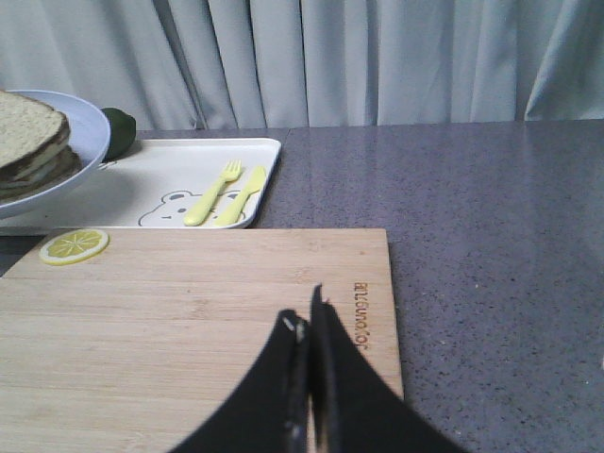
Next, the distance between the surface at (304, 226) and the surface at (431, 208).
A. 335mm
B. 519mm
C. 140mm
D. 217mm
C
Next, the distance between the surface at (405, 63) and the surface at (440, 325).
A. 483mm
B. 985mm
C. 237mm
A
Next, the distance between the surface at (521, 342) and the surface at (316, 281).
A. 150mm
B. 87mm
A
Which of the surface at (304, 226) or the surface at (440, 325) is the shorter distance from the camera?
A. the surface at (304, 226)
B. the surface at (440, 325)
B
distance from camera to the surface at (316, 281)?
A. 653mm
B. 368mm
B
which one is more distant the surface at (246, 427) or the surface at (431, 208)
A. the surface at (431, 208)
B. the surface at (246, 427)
A
